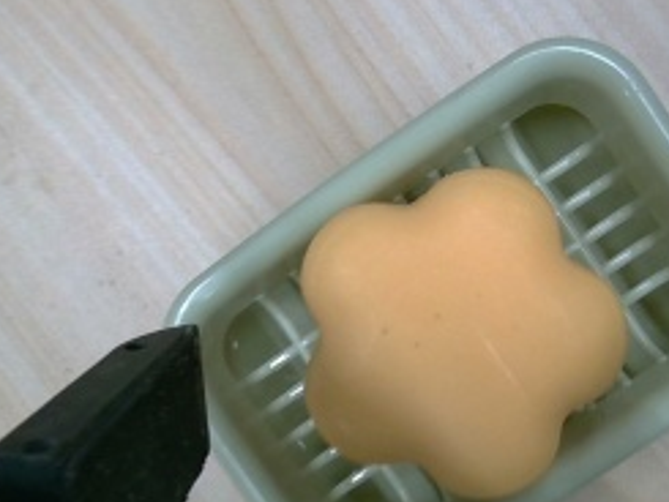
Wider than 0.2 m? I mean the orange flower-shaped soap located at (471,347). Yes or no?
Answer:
No.
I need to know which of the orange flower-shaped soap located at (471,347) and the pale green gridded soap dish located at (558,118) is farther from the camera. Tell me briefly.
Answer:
The pale green gridded soap dish is more distant.
